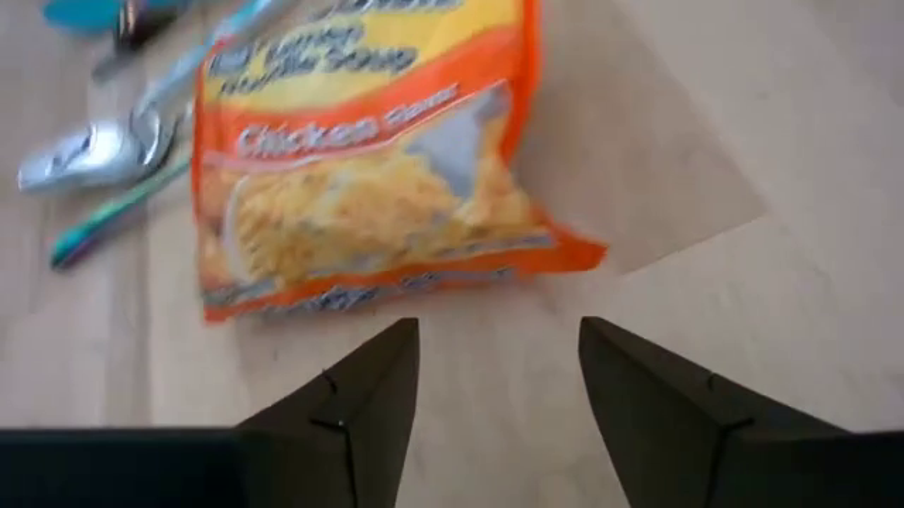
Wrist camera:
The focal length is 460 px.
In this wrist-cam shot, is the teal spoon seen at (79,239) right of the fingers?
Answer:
No.
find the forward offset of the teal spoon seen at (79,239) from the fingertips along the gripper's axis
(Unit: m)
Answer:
0.121 m.
